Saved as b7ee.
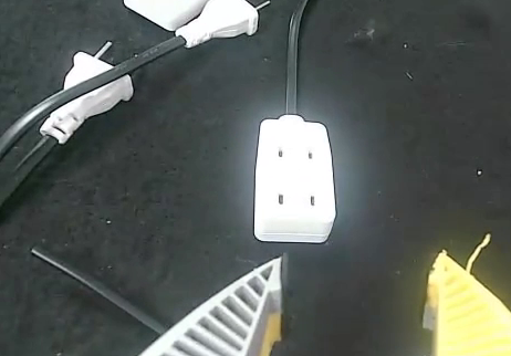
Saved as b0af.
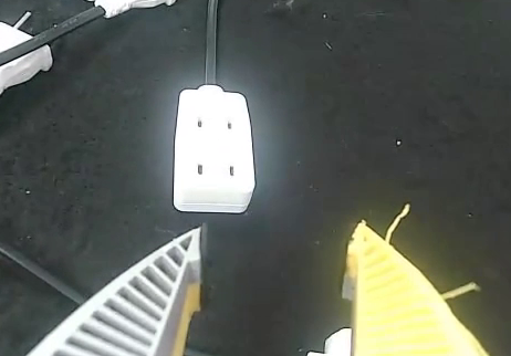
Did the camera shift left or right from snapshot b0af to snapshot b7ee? left
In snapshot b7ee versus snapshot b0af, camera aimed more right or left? left
